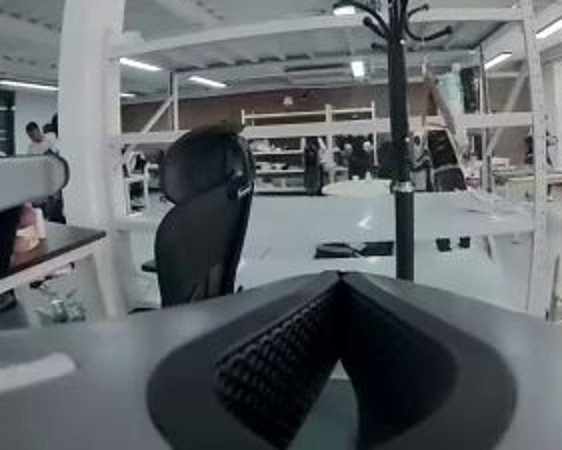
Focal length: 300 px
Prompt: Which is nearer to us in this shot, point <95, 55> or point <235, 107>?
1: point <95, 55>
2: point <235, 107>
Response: 1

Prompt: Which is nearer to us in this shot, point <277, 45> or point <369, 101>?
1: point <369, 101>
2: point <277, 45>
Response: 2

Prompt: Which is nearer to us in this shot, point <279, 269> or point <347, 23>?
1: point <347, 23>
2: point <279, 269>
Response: 1

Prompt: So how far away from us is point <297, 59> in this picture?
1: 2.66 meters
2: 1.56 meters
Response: 2

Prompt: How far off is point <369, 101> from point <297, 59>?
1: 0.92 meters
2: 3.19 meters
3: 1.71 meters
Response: 2

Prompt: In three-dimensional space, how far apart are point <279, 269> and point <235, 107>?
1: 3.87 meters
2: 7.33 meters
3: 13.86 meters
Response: 1

